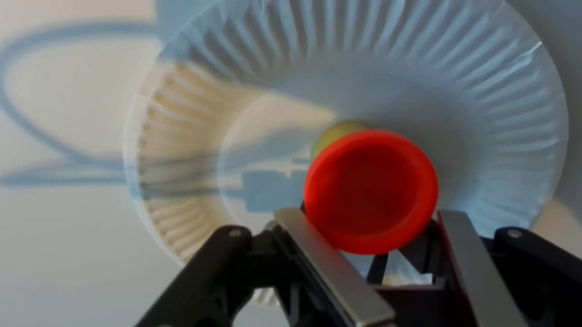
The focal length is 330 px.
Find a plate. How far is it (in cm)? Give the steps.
Pixel: (433, 69)
Endpoints: (125, 138), (564, 100)
Span in pixels = sqrt((564 - 125)^2 + (138 - 100)^2) = 441 px
True span: about 21.0 cm
Distance = focal length * true span / span in pixels = 330 * 21.0 / 441 = 15.7 cm
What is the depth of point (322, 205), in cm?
12.7
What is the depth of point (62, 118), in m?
0.174
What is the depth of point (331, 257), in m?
0.096
